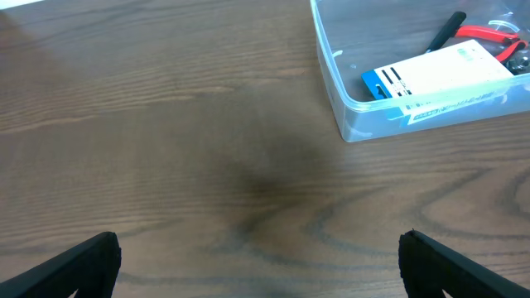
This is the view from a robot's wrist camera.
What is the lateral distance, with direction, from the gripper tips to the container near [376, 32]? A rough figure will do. Probably 168mm to the right.
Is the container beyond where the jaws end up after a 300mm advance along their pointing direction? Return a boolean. true
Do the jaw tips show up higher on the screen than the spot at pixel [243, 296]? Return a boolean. True.
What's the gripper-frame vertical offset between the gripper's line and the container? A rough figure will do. 52mm up in the wrist view.
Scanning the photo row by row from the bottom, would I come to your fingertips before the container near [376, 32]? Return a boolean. True.
